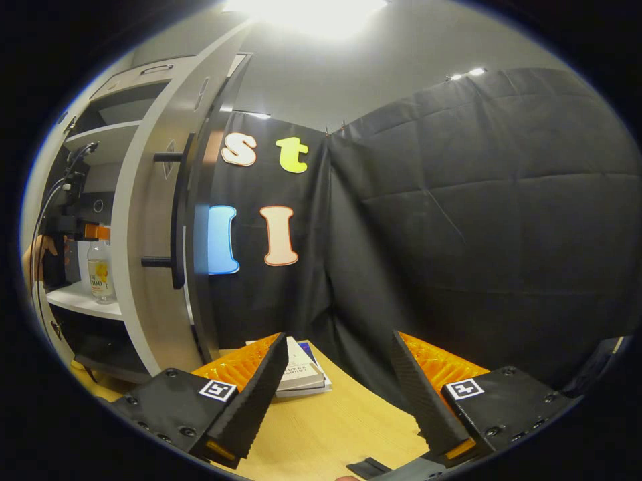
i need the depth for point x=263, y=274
920 mm.
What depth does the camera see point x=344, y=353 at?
940 mm.
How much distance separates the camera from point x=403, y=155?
789 mm.
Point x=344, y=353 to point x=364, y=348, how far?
143 mm.
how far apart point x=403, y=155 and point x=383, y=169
121 mm.
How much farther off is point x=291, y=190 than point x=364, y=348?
215 mm.
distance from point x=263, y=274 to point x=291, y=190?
508 mm.
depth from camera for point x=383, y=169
877 mm.
